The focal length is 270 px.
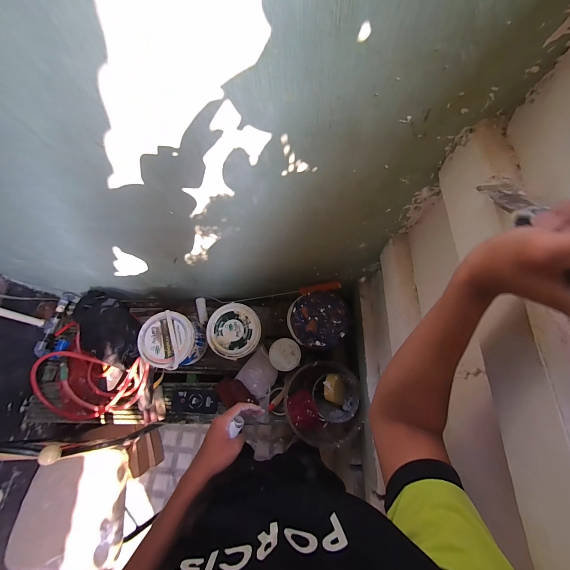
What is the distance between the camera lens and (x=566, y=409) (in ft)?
0.767

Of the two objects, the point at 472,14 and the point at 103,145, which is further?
the point at 103,145

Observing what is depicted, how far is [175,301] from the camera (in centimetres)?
106.4

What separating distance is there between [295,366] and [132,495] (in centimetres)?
101.9

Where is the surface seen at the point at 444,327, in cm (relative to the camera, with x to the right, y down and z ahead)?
(16.5, 4.4, 27.7)

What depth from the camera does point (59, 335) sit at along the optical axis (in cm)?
104.6

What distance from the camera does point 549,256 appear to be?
169 millimetres

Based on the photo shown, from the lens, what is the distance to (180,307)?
1.071 meters

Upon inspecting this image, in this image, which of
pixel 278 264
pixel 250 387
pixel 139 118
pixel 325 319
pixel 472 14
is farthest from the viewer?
pixel 250 387

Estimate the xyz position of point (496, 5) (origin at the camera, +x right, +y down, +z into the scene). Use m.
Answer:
(0.188, -0.248, 0.237)

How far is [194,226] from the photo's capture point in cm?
59.5

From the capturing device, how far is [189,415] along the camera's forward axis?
95.4 cm

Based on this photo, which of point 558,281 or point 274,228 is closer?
point 558,281

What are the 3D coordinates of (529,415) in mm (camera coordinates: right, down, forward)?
(244, 130, 265)

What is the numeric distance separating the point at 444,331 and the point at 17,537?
1377 millimetres

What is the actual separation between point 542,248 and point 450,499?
9.63 inches

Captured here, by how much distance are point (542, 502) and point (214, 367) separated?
37.15 inches

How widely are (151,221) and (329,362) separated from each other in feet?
2.171

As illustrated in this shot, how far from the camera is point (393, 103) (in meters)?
0.326

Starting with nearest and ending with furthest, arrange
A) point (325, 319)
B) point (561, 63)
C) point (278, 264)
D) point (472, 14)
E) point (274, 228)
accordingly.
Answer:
point (472, 14)
point (561, 63)
point (274, 228)
point (325, 319)
point (278, 264)

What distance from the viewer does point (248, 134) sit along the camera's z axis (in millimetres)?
373

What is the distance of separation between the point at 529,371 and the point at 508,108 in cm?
31.3

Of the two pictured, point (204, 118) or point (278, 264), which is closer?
point (204, 118)
